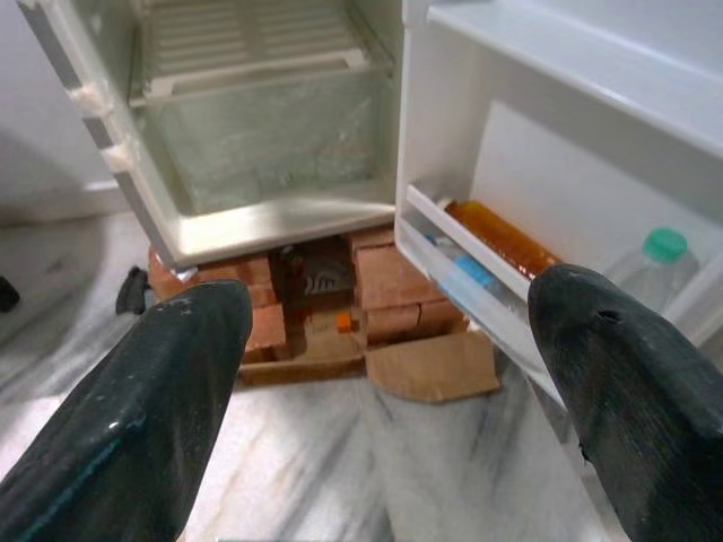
<question>If I'm looking through this camera, how far away is the blue-labelled bottle @ (464, 272) (mm)? No need to be exact. Say it as you would aloud.</question>
<answer>Five hundred fifty-eight millimetres</answer>
<question>In this picture, how far from the camera is the green cap @ (654, 253) (mm)? No need to be exact. Say it as you would aloud.</question>
<answer>Four hundred millimetres</answer>
<question>Which sits closer to the camera, the orange bottle @ (504, 239) or pixel (342, 229), in this frame?</question>
<answer>The orange bottle @ (504, 239)</answer>
<question>Out of pixel (685, 523) and pixel (515, 407), which is closer in?</question>
<answer>Pixel (685, 523)</answer>
